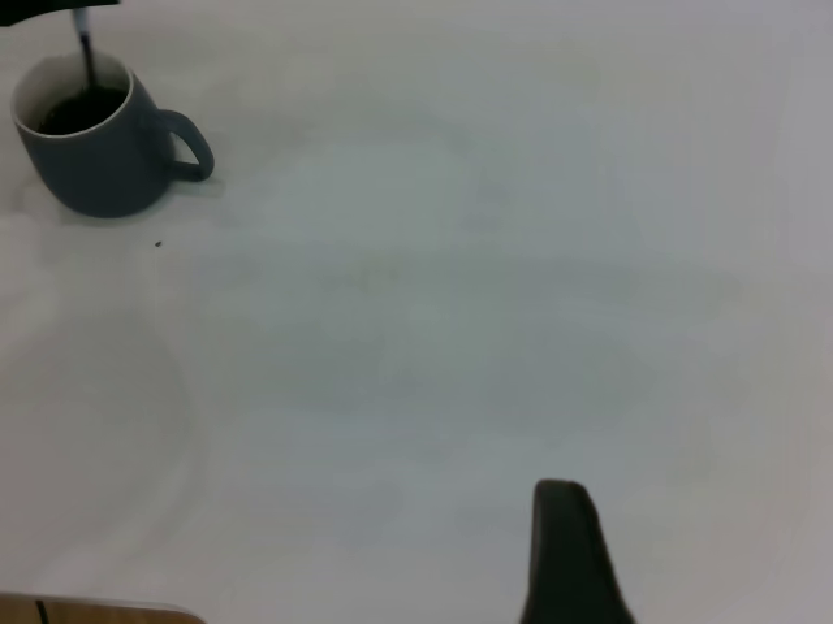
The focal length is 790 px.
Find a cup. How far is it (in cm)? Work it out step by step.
Position in the image: (98, 161)
Edges: (33, 164), (153, 104)
Span in the image = sqrt((153 - 33)^2 + (164 - 104)^2) = 134 px
Real span: about 9.1 cm
Distance from the camera = focal length * real span / span in the image = 790 * 9.1 / 134 = 53.6 cm
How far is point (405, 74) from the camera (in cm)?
65.1
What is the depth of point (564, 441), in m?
0.491
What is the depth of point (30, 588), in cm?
44.7
